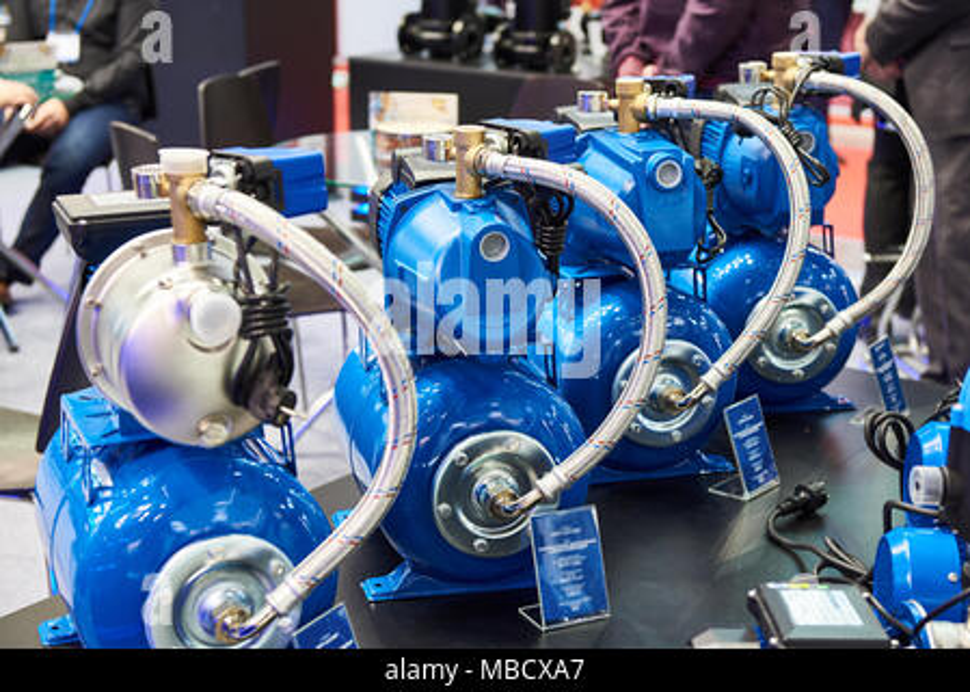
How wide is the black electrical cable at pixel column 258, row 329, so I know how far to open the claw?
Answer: 5 centimeters.
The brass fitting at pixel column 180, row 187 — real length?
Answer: 10 centimeters.
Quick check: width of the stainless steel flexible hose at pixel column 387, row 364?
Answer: 3 centimeters.
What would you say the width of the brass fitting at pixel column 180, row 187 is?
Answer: 4 centimeters.
